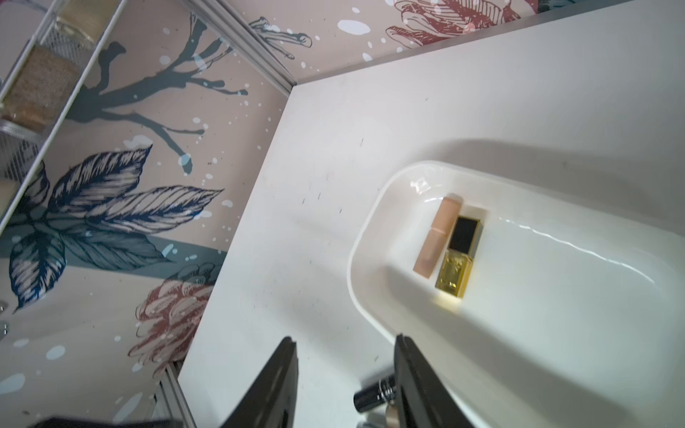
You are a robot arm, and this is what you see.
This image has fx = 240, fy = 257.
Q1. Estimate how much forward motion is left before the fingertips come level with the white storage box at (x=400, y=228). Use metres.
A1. 0.205 metres

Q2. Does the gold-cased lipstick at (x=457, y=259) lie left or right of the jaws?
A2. right

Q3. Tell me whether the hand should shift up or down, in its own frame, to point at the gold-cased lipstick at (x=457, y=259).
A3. down

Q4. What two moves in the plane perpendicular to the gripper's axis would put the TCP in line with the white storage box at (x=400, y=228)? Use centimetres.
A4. right 7.2 centimetres, down 6.8 centimetres

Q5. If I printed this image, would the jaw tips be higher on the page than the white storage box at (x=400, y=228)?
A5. no

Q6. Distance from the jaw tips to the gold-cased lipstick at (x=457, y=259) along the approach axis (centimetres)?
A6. 13.3 centimetres

